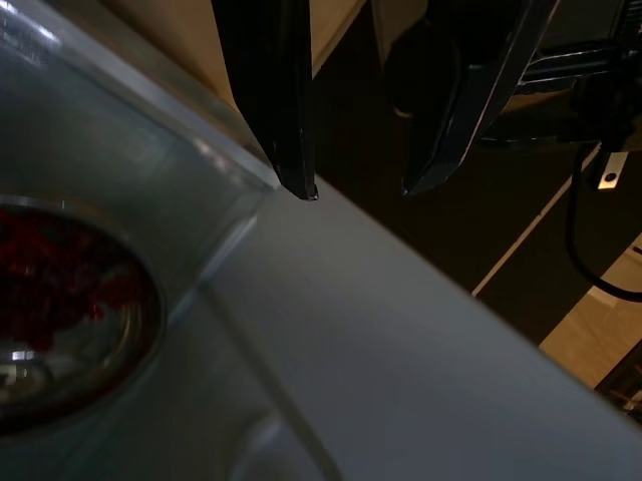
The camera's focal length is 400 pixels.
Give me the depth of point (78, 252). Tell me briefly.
Maybe 0.282 meters.
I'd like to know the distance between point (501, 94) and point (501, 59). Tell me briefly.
0.007 meters or so.
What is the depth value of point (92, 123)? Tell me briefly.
It's roughly 0.295 meters from the lens.
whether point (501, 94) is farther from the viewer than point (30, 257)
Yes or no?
No.
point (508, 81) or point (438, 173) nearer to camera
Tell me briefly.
Looks like point (508, 81).
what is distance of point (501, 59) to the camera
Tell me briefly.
0.065 meters.
